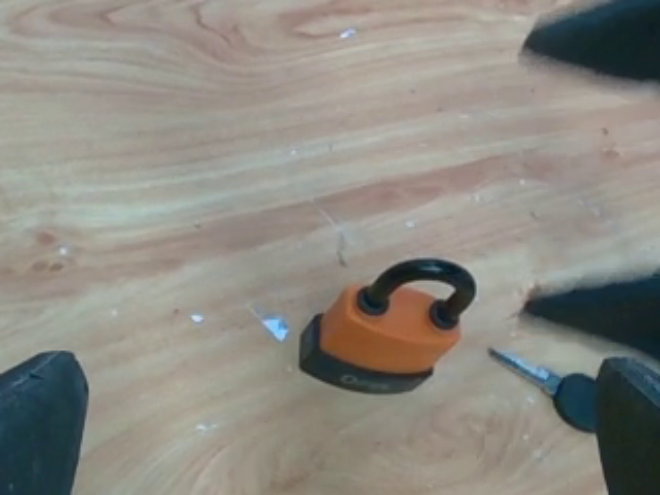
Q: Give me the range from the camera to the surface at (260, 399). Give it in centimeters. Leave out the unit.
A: 30.5
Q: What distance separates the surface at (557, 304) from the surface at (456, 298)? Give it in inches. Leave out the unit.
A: 3.5
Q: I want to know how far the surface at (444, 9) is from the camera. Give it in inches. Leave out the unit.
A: 17.7
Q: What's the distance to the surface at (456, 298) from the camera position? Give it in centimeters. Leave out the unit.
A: 28.2
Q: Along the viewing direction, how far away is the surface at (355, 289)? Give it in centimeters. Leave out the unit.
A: 29.0
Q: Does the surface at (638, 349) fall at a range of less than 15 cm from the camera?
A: nope
